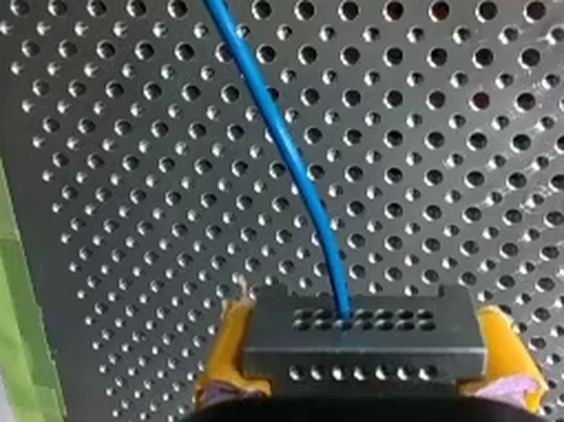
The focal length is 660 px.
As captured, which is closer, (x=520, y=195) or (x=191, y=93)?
(x=520, y=195)

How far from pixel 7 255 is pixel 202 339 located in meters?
0.13

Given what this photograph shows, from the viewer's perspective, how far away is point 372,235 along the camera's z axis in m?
0.35

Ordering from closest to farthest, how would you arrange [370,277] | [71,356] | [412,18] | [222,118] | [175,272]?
[412,18]
[222,118]
[370,277]
[175,272]
[71,356]

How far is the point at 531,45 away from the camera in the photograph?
0.28m

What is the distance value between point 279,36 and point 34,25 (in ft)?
0.40

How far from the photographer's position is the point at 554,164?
307 millimetres

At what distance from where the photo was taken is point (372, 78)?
1.027 ft

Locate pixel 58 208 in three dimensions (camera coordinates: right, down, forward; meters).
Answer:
(-0.126, -0.001, 0.397)

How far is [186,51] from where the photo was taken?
33.2 cm

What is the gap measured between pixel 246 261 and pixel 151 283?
64 millimetres

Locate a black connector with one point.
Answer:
(363, 336)

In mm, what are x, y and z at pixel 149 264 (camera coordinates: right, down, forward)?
(-77, 31, 398)

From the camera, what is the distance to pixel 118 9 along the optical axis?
32.6 cm

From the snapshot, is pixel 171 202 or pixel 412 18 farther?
pixel 171 202

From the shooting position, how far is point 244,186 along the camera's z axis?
35.6 centimetres

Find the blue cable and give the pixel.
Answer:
(270,113)

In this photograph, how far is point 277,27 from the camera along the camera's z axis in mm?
310

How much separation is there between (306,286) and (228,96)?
11.6cm
